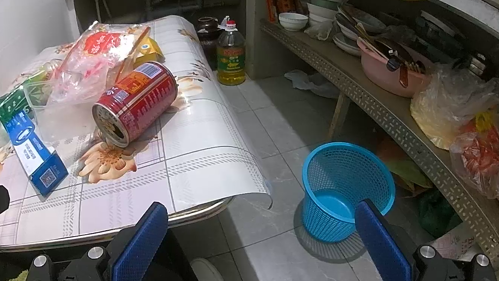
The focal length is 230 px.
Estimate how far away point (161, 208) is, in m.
0.104
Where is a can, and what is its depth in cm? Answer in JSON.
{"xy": [133, 101], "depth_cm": 20.6}
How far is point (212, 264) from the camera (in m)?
0.580
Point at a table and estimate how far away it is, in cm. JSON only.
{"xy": [187, 162], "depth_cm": 21.7}
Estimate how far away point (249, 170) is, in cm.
22.8
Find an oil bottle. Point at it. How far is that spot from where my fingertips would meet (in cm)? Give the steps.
Where the fingertips would meet: pixel (261, 204), depth ≈ 12.9 cm
Oil bottle: pixel (231, 57), depth ≈ 115.2 cm
Forward = object depth − fingertip depth = 115.2 − 12.9 = 102.3 cm
Right of the fingertips ≈ -14.9 cm
Down from the fingertips ≈ -47.0 cm
Distance = √(forward² + right² + down²) = √(102.3² + (-14.9)² + (-47.0)²) = 113.6 cm
